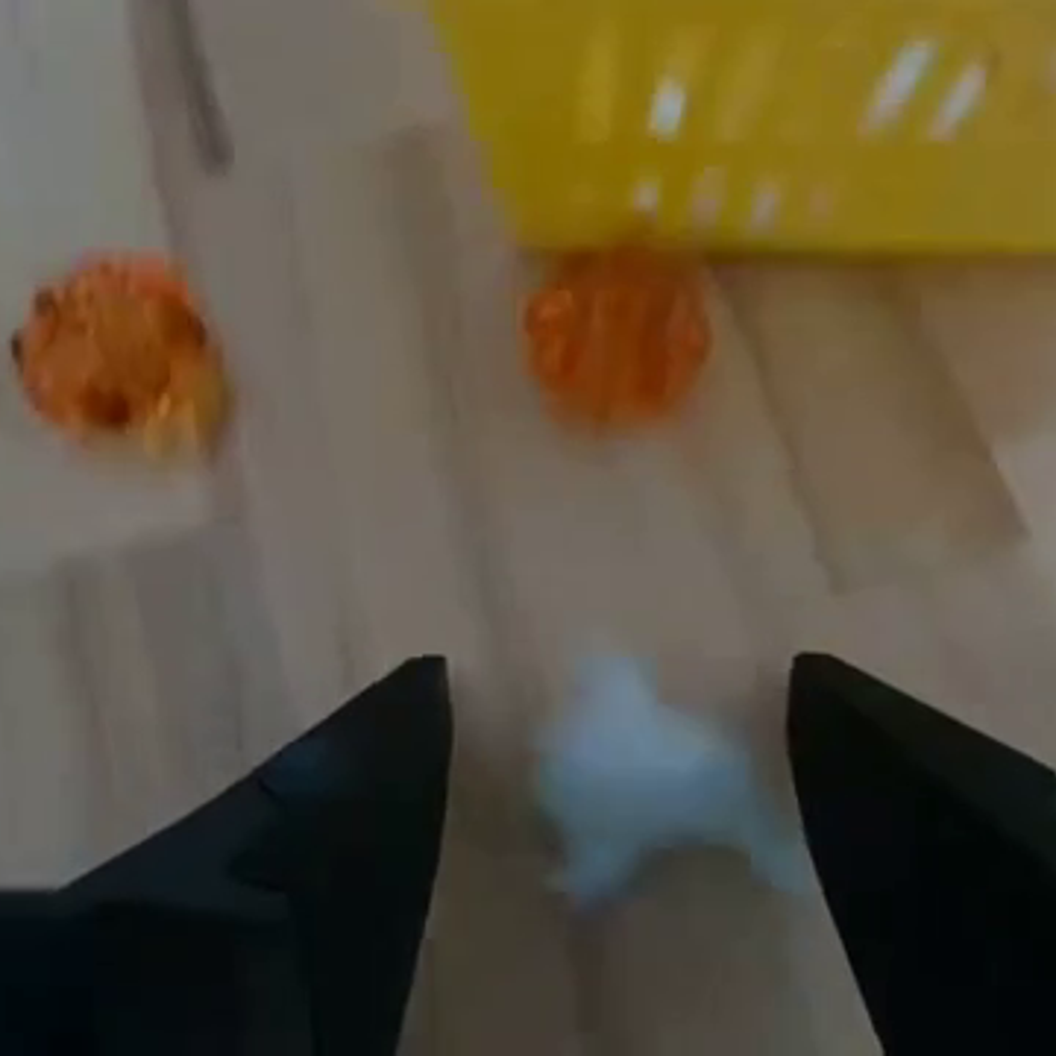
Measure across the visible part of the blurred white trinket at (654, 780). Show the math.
True size: about 2.5 cm
Opposite edges: (537, 785), (757, 776)
Apparent size = sqrt((757 - 537)^2 + (785 - 776)^2) = 220 px
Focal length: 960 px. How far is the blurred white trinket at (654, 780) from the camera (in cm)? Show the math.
Distance = focal length * true size / apparent size = 960 * 2.5 / 220 = 10.9 cm
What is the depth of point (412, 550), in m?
0.116
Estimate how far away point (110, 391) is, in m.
0.113
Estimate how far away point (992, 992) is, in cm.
6.7
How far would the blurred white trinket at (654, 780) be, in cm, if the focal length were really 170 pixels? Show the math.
Distance = focal length * true size / apparent size = 170 * 2.5 / 220 = 1.9 cm
